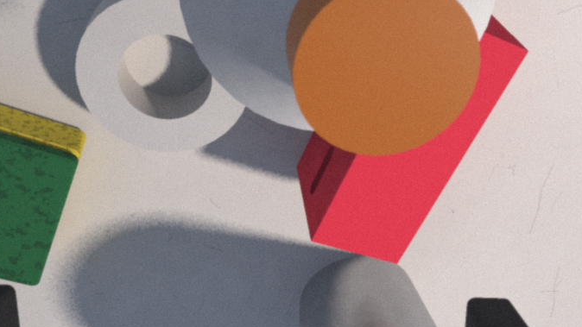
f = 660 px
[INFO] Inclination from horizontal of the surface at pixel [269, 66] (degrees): 53
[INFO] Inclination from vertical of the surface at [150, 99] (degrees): 0
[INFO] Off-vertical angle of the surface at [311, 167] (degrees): 0
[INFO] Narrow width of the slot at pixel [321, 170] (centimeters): 0.6
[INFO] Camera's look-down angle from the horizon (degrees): 58
